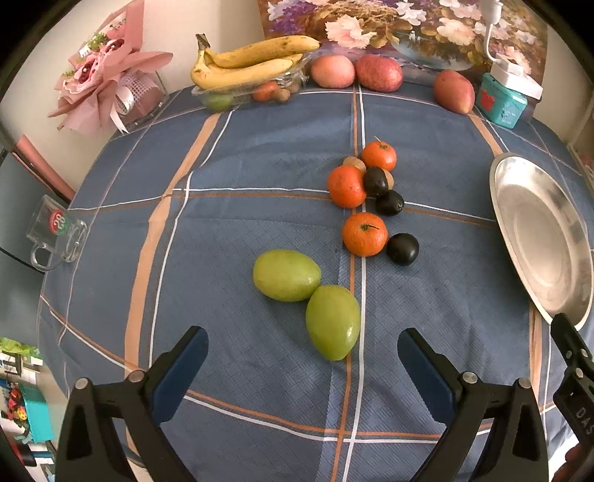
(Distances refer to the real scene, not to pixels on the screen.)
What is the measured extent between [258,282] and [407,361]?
113mm

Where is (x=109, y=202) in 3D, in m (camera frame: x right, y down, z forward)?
(-0.328, -0.099, 0.280)

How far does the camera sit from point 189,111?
1.112 feet

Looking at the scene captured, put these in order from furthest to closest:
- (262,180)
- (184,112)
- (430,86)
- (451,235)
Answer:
(184,112), (430,86), (262,180), (451,235)

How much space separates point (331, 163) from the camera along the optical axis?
0.746ft

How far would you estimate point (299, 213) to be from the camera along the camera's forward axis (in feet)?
0.693

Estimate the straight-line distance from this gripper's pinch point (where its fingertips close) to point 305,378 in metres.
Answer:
0.061

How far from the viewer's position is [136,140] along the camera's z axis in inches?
13.58

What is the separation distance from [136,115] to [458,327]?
69.5cm

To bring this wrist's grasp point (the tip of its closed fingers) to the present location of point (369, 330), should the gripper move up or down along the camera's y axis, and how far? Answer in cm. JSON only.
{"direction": "down", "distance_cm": 2.0}

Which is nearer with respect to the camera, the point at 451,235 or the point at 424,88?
the point at 451,235

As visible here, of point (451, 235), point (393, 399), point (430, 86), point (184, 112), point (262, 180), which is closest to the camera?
point (393, 399)

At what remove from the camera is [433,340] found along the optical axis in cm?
15.2

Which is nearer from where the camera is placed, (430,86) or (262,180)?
(262,180)

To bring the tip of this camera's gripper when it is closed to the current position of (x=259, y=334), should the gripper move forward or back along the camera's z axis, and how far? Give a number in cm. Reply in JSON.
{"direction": "forward", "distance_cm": 4.4}

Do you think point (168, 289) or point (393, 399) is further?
point (168, 289)

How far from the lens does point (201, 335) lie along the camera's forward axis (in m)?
0.094

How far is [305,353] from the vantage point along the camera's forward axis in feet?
0.540

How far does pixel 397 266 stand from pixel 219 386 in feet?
0.595

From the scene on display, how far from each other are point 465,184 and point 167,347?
35.9cm

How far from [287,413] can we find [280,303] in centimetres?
9.0

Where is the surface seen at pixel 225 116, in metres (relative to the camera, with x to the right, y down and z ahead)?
(-0.119, -0.230, 0.299)

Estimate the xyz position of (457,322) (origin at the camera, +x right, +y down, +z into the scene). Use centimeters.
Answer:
(13.2, 5.3, 15.3)

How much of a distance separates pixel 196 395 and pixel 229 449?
0.057 metres

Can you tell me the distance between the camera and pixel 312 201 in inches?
8.44

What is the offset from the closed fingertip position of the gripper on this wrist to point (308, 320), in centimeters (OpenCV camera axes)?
(0.6, 0.6, 2.2)

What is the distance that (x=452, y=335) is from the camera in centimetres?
15.0
